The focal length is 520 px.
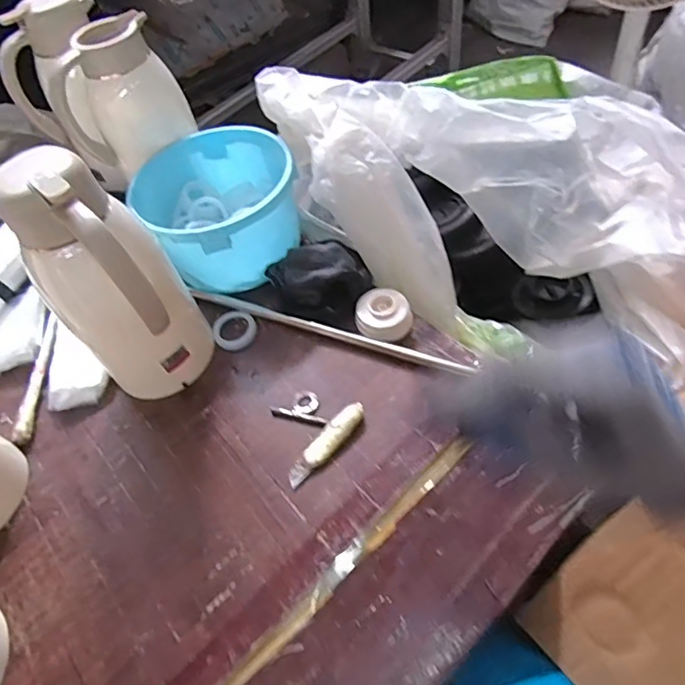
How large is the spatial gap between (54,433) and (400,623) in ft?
1.477

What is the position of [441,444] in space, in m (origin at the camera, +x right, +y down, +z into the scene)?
(0.104, 0.108, 0.547)

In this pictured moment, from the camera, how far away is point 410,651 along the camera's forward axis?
448 mm

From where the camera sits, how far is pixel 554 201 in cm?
66.6

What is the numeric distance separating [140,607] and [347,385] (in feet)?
0.999

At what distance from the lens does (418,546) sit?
495 millimetres

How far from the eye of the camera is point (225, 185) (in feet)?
2.571

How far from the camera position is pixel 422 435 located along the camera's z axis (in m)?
0.559

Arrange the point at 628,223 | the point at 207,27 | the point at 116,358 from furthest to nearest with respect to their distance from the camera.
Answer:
the point at 207,27, the point at 628,223, the point at 116,358

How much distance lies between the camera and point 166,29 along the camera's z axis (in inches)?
82.76

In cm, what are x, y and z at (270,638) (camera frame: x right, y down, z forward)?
(-6.4, 26.5, 46.4)

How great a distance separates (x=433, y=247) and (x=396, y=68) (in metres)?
1.635

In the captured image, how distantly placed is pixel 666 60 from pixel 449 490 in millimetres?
1327

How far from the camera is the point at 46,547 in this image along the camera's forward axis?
54.1 centimetres

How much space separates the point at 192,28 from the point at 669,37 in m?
1.731

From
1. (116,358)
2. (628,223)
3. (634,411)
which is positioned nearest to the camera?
(634,411)

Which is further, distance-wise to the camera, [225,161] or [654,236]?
[225,161]

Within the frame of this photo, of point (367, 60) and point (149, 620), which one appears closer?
point (149, 620)

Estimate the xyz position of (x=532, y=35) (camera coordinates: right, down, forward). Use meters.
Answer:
(0.818, -1.321, 2.230)

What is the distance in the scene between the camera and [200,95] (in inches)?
77.47

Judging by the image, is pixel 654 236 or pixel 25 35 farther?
pixel 25 35

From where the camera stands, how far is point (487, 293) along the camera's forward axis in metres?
0.856

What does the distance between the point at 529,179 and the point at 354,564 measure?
52.1 centimetres
